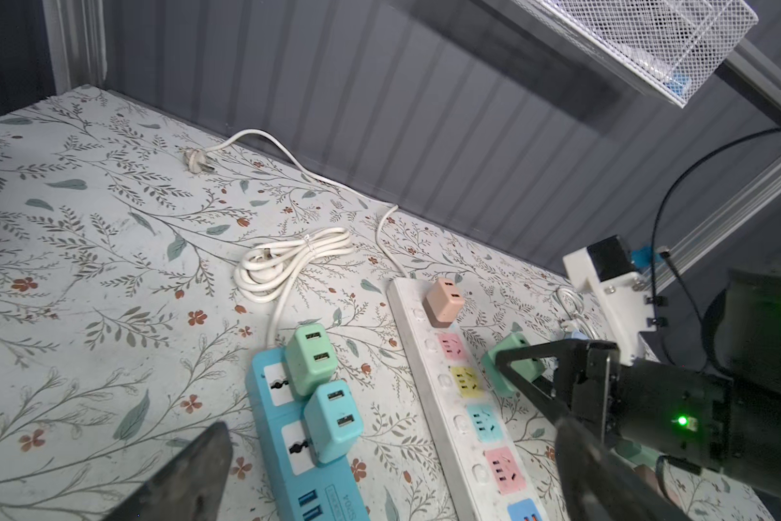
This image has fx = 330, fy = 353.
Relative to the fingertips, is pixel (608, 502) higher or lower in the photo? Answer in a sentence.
Pixel (608, 502) is lower in the photo.
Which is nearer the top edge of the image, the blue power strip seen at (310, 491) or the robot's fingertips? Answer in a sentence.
The robot's fingertips are closer to the top edge than the blue power strip seen at (310, 491).
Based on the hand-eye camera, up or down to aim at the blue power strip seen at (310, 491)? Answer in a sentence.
Seen from the hand camera, aiming at the blue power strip seen at (310, 491) calls for a shift down.
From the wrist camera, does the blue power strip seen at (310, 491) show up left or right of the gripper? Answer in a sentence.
With respect to the fingers, the blue power strip seen at (310, 491) is located on the left.
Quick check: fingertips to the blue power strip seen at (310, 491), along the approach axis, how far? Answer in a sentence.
Along the gripper's pointing direction, the blue power strip seen at (310, 491) lies ahead of the fingertips by 7.4 centimeters.
